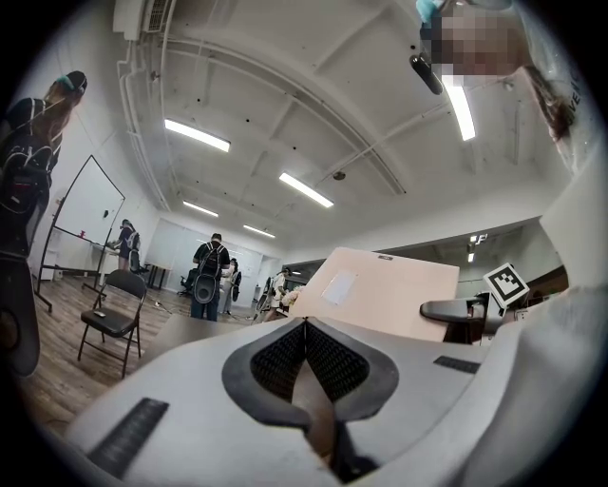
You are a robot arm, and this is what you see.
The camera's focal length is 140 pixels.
1. Depth comparison between the spot at (353, 234) and the spot at (211, 131): which is farther?
the spot at (353, 234)
2. Please tell me whether the spot at (305, 186) or the spot at (314, 221) is farther from the camera.
the spot at (314, 221)
3. What's the z-distance of the spot at (275, 200) from the camera, in m?
about 4.74 m
4. How far off is the spot at (344, 128) from whoever took this picture, in m?
about 1.98 m
5. Could you tell me how far apart the spot at (353, 234) and the spot at (344, 128) really are, in m?
about 2.64 m
6. Please report the distance between the lens and the spot at (361, 120). I need it in m.
about 1.75 m
7. Estimate the true distance between the spot at (275, 200) and the spot at (211, 131). I need it in m.
about 2.78 m
